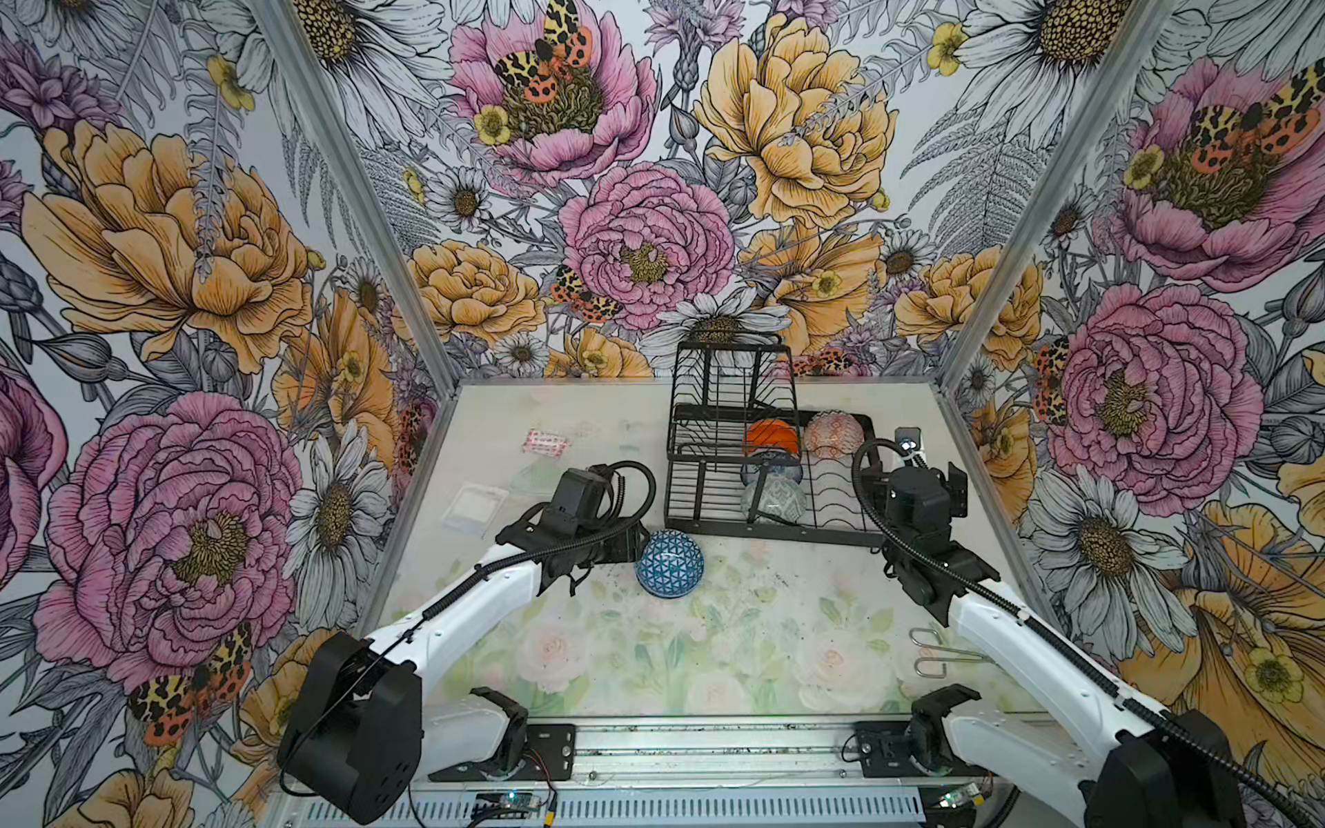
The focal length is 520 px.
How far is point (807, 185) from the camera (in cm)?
93.1
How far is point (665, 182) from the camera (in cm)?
92.5
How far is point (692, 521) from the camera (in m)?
0.929
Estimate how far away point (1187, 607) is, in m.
0.697
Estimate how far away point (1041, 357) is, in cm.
96.7
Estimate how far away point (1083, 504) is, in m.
0.871
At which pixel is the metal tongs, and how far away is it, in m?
(911, 631), 0.868 m
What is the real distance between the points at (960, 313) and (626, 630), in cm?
95.7
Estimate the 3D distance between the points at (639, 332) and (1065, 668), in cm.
93.6
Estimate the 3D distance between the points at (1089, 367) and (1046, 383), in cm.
10.3
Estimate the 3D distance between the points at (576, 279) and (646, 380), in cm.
30.4
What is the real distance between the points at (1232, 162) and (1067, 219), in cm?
26.7
